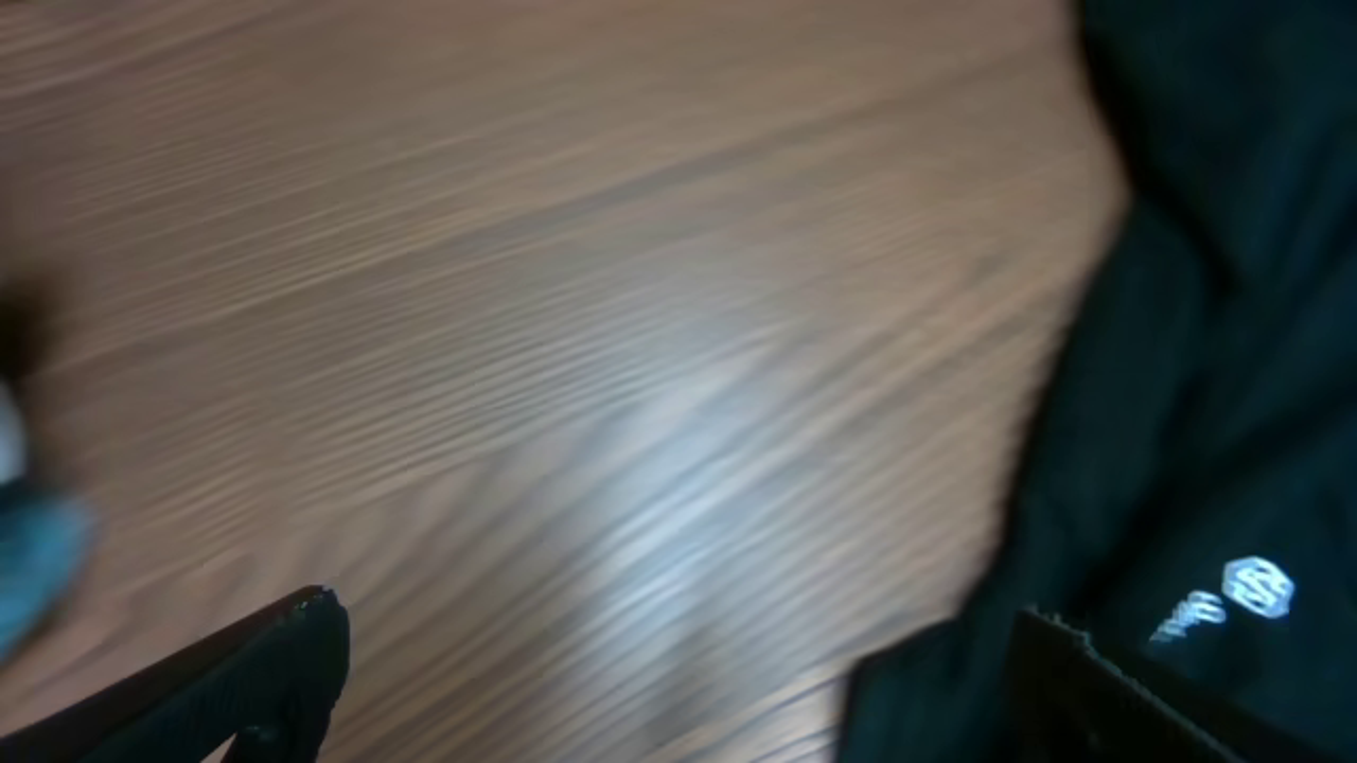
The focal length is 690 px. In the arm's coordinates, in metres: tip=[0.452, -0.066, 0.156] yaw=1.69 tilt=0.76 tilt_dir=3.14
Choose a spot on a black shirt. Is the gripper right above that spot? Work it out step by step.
Black shirt: pixel (1228, 318)
Spot straight below the gripper: (623, 606)
Error right in the picture ≈ 0.271 m
Error up in the picture ≈ 0.127 m
Picture right, in the arm's axes = (cos(yaw), sin(yaw)) = (cos(1.69), sin(1.69)) = (-0.119, 0.993)
Picture up, in the arm's axes = (-sin(yaw), cos(yaw)) = (-0.993, -0.119)
Move = error right * picture right + error up * picture up = 0.271 * (-0.119, 0.993) + 0.127 * (-0.993, -0.119) = (-0.158, 0.254) m
Goal = tip + move = (0.452, -0.066) + (-0.158, 0.254) = (0.294, 0.188) m
Distance to move = sqrt((-0.158)^2 + 0.254^2) = 0.299 m
Lined up (within 0.02 m)? 0.299 >= 0.02, so no
